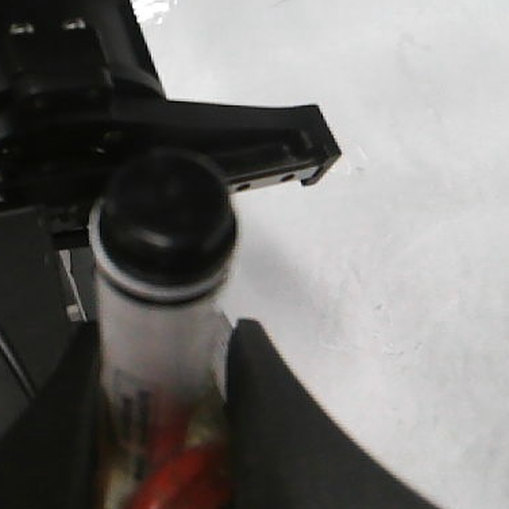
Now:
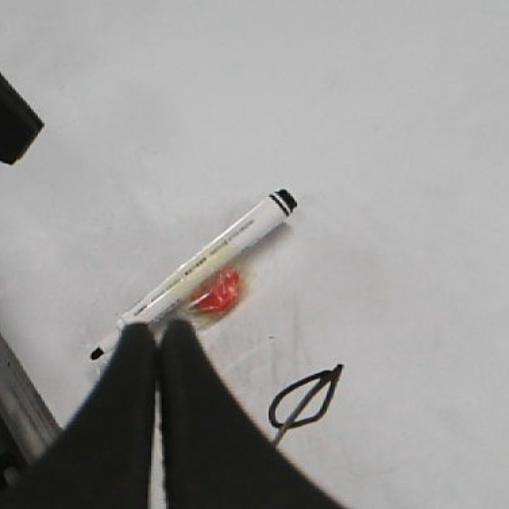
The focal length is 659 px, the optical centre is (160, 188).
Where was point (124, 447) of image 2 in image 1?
on the gripper
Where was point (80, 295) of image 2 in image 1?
[325, 271]
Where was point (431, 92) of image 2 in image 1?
out of view
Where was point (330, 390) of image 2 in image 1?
out of view
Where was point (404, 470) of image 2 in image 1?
out of view
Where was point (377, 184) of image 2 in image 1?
out of view
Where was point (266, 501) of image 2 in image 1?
on the gripper
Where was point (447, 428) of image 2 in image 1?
out of view
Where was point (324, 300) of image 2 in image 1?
out of view
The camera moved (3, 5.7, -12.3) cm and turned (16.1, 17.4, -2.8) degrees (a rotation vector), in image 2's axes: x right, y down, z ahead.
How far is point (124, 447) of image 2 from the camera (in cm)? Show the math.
Same point in image 1: it moves with the camera, so can't triangulate
Estimated depth ≈ 7.4 cm
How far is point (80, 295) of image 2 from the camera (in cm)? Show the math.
Same point in image 1: (325, 271)
Lens distortion: small
Without the rotation = (325, 271) rotated by (-16.1, -17.4, 2.8) degrees = (116, 471)
Parallax in y = 471 - 295 = 176 px
Pixels from centre = 471 - 188 = 283 px
Depth = (focal length × move down - pixels from centre × move ahead) / parallax = (659 × 5.7 - 283 × (-12.3)) / 176 = (3756.3 - (-3480.9)) / 176 = 7237.2 / 176 = 41.1 cm
